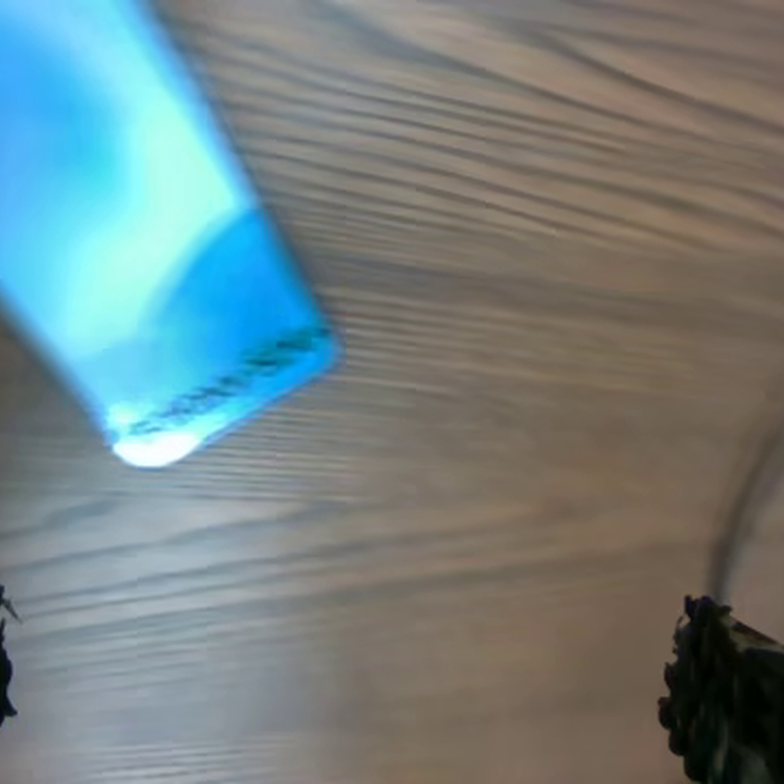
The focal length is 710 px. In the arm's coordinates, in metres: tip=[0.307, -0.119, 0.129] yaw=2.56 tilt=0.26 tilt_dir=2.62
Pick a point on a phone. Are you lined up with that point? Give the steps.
Phone: at (20, 105)
Spot straight below the gripper: (233, 321)
Offset right in the picture ≈ -0.050 m
Offset up in the picture ≈ 0.061 m
Picture right, in the arm's axes = (cos(yaw), sin(yaw)) = (cos(2.56), sin(2.56)) = (-0.836, 0.549)
Picture up, in the arm's axes = (-sin(yaw), cos(yaw)) = (-0.549, -0.836)
Move = offset right * picture right + offset up * picture up = -0.050 * (-0.836, 0.549) + 0.061 * (-0.549, -0.836) = (0.008, -0.078) m
Target = tip + move = (0.307, -0.119) + (0.008, -0.078) = (0.315, -0.197) m
Length of the move = sqrt(0.008^2 + (-0.078)^2) = 0.078 m
Lined up (within 0.02 m)? 0.078 >= 0.02, so no
